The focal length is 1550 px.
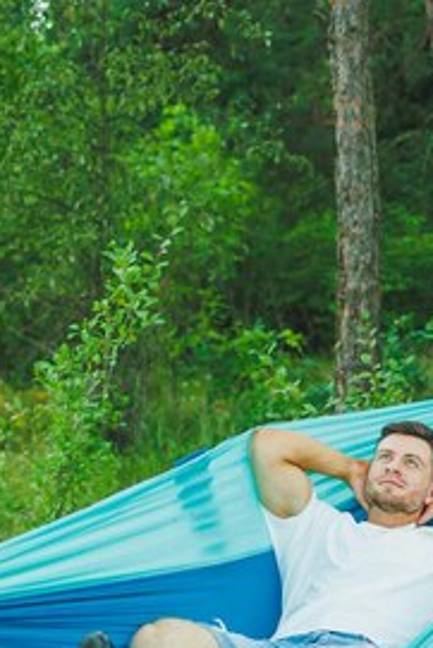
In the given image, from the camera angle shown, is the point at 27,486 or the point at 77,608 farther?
the point at 27,486

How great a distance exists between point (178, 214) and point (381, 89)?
134 inches

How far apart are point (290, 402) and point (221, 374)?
2.33 metres

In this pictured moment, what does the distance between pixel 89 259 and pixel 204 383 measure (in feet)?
2.71

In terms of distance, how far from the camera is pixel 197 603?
3.12 m

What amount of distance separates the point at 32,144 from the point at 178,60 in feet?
3.10

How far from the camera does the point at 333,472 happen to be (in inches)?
132

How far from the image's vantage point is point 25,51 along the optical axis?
7.32 metres

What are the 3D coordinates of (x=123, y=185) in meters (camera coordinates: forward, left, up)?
(6.53, 0.39, 0.58)

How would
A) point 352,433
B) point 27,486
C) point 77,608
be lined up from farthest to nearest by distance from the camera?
1. point 27,486
2. point 352,433
3. point 77,608

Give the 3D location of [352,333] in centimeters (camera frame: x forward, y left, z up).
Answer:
(562, -50, -3)

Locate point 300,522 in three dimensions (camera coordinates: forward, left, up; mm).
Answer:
(3225, -175, -416)

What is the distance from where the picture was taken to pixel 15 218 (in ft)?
22.7

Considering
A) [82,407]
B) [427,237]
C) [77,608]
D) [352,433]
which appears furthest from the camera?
[427,237]

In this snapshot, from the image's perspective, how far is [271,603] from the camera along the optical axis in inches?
128

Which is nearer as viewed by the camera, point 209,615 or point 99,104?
point 209,615

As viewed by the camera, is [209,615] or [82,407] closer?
[209,615]

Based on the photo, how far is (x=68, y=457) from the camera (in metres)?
4.33

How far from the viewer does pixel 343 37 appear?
569 cm

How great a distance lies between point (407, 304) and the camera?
9.00 m

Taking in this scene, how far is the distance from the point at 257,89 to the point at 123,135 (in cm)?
229

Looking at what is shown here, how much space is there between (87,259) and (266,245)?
2.15 metres

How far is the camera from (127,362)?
631cm
